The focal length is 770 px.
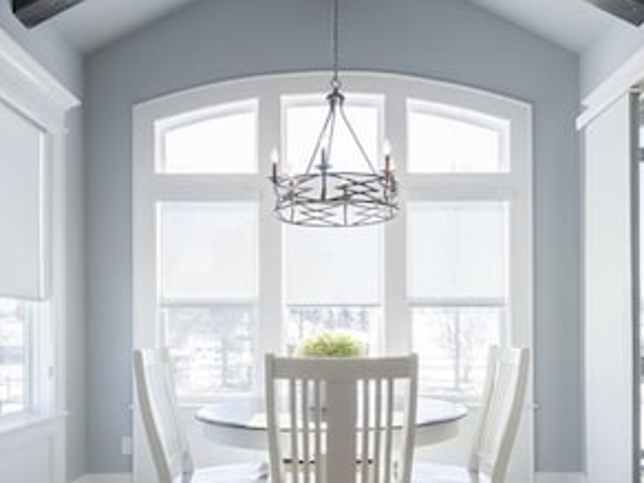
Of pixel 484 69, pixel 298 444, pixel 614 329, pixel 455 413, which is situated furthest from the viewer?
pixel 484 69

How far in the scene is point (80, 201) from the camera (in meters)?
5.23

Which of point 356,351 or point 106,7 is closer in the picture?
point 356,351

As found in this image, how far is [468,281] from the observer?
17.2 ft

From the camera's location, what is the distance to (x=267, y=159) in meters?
5.29

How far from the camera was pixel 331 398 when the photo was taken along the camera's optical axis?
253cm

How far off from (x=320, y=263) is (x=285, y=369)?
2.82 m

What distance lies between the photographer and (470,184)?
5.30m

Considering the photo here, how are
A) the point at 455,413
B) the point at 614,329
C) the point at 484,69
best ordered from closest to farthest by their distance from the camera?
the point at 455,413 < the point at 614,329 < the point at 484,69

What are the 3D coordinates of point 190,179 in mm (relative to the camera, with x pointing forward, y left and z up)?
(5326, 897, 412)

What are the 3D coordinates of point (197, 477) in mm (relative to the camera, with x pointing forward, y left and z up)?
(3327, 551, -1046)

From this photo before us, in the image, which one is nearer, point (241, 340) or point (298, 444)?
point (298, 444)

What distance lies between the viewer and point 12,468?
13.0ft

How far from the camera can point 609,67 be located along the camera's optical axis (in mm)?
4831

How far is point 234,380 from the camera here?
5.20 m

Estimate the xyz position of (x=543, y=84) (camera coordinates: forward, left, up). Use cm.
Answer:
(538, -153, 107)

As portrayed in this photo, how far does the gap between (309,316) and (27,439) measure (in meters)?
1.96

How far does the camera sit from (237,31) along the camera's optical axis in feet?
17.8

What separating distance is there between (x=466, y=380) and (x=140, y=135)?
2.79m

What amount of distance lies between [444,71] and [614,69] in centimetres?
114

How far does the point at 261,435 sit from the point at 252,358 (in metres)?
2.28

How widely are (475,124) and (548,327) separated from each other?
1500 mm

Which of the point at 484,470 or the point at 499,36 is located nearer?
the point at 484,470
